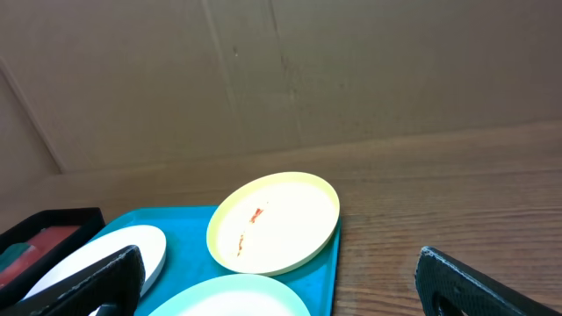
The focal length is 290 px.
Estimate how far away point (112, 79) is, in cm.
71.3
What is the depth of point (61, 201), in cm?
71.0
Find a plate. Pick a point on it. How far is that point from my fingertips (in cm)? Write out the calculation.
Where the fingertips would meet: at (277, 261), depth ≈ 9.5 cm
Plate: at (272, 224), depth ≈ 39.8 cm
Ahead = object depth − fingertip depth = 39.8 − 9.5 = 30.3 cm
Right of the fingertips ≈ -0.8 cm
Down from the fingertips ≈ 5.9 cm
Distance = √(ahead² + right² + down²) = √(30.3² + (-0.8)² + 5.9²) = 30.9 cm
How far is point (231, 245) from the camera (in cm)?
38.3
